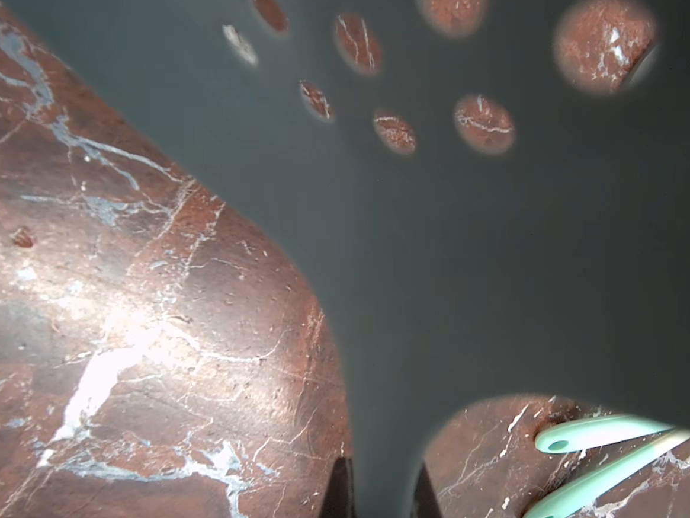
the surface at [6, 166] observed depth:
0.127 m
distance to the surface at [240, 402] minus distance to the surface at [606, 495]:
-0.121 m
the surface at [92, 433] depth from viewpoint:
0.158 m
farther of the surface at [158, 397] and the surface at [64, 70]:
The surface at [158, 397]
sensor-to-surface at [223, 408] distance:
0.170 m
